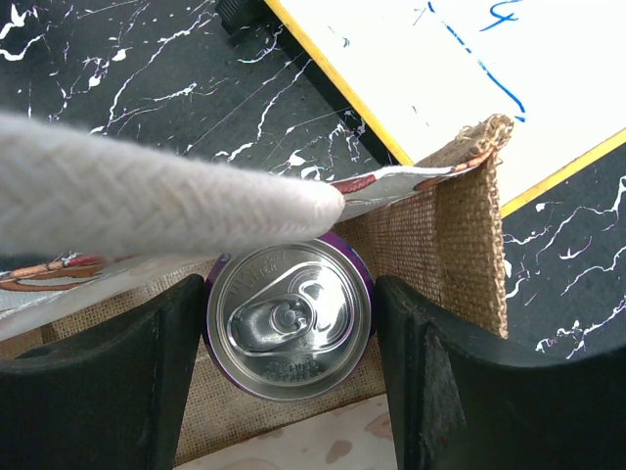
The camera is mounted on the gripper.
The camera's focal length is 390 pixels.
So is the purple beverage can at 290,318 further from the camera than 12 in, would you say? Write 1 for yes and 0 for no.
0

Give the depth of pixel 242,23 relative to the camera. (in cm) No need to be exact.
around 23 cm

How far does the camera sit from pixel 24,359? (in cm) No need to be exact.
around 7 cm

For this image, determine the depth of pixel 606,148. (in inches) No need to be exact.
around 7 in

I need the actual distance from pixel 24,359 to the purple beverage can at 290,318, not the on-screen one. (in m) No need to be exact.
around 0.08 m

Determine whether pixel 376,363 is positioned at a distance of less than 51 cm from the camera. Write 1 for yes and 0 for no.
1

